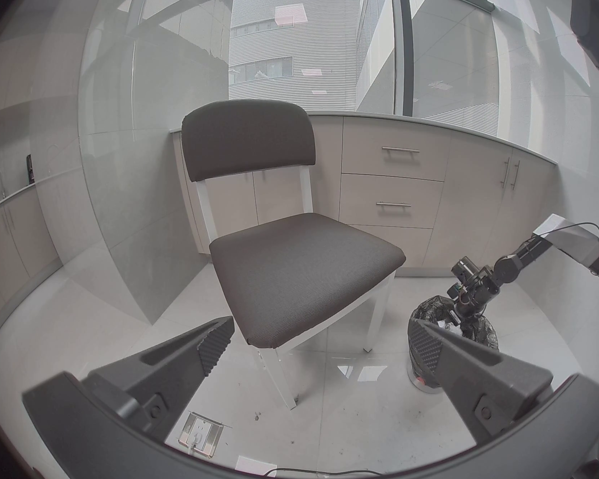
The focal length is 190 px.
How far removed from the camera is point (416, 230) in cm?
75.4

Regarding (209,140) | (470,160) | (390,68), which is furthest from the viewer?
(390,68)

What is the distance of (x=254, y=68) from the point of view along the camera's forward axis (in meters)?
0.936

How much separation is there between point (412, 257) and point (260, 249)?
0.766 metres

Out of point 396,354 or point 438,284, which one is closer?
point 396,354

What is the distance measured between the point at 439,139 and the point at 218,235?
1.108m

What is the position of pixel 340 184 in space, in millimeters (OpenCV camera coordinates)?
(164, -222, 723)

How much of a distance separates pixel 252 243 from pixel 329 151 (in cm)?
47.0

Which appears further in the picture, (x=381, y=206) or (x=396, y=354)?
(x=381, y=206)

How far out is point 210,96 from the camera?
2.895ft

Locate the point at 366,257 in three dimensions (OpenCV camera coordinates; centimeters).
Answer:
(13.6, 3.9, 36.6)

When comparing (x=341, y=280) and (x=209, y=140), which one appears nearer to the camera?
(x=341, y=280)

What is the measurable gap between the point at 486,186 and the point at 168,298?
63.32 inches

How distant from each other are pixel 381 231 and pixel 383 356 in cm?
51.9

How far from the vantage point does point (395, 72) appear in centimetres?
77.8

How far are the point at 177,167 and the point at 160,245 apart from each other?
0.383 m

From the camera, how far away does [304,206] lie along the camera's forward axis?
664 millimetres

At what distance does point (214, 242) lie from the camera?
494mm

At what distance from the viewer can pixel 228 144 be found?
1.411 feet

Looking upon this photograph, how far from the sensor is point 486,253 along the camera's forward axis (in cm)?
72.5

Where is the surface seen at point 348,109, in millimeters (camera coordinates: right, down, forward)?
(289, -812, 973)

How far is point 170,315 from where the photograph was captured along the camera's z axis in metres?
0.763

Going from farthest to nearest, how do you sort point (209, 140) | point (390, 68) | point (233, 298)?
point (390, 68), point (209, 140), point (233, 298)
